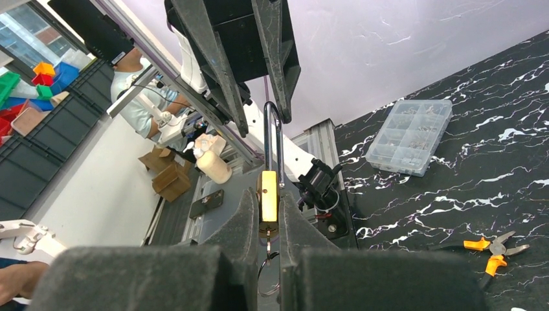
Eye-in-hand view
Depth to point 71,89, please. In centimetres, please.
233.2 centimetres

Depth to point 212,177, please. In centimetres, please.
100.7 centimetres

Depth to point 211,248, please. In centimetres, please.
3.6 centimetres

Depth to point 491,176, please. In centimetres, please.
53.2 centimetres

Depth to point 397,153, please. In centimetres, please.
64.5 centimetres

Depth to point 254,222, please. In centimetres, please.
9.8 centimetres

